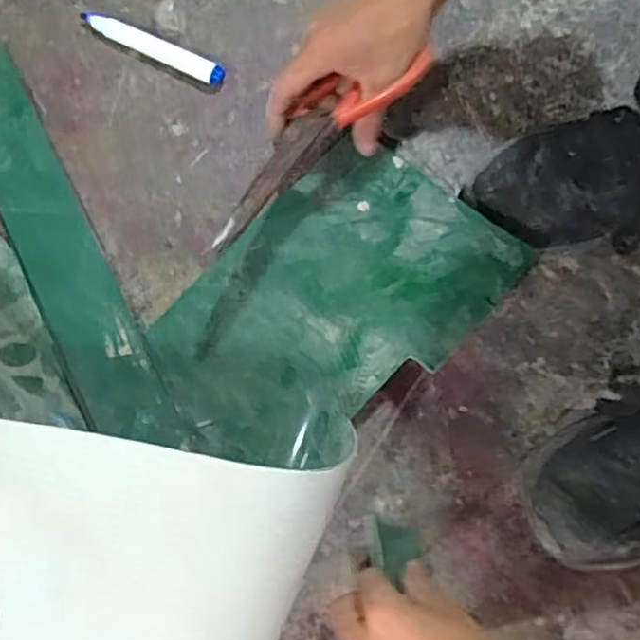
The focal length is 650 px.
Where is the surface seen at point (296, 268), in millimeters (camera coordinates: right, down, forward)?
(-20, -41, 511)

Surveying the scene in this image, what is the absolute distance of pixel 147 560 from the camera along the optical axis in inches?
14.70

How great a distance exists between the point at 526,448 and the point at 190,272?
294mm

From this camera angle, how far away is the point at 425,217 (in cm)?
49.3

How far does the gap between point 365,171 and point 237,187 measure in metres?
0.105

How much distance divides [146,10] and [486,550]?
0.519 metres

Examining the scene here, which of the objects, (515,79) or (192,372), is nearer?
(192,372)

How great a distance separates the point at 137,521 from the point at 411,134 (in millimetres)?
370

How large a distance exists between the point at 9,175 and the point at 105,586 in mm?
330

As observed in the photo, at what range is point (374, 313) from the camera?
0.485 meters

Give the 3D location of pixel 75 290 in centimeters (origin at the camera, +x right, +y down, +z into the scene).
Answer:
(-19.5, -2.4, 50.3)

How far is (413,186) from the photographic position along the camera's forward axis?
19.88 inches

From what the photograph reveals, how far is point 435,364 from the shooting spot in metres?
0.464

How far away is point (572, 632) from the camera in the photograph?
0.506 m

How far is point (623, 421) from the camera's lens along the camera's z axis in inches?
19.09

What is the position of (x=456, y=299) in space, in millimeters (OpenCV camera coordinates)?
(95, -16, 471)

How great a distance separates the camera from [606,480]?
47.4cm

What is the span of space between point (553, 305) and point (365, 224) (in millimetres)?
166

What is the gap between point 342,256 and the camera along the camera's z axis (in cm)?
50.4

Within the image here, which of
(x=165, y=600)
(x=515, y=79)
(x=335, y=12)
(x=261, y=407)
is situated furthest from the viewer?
(x=515, y=79)

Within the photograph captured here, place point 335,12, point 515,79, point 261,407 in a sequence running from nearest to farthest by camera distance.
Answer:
point 335,12, point 261,407, point 515,79

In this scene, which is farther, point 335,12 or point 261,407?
point 261,407

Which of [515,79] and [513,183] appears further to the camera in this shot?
[515,79]
